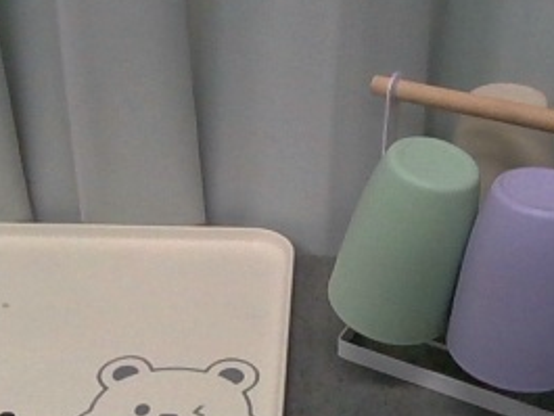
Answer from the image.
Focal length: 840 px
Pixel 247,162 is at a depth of 67.3 cm.
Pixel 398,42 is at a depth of 61.0 cm.
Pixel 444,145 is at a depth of 48.0 cm.
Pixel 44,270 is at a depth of 66.2 cm.
